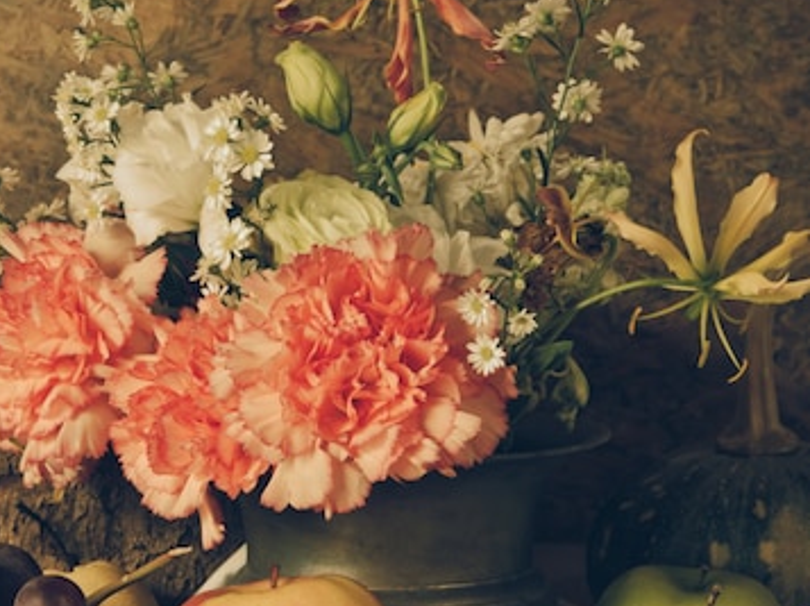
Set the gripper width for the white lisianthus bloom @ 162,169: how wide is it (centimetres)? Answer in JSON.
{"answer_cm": 4.7}
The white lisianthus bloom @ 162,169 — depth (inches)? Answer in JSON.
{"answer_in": 33.3}
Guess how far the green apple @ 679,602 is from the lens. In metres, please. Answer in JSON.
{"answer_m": 0.896}
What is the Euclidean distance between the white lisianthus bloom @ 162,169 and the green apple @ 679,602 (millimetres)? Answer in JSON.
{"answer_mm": 244}
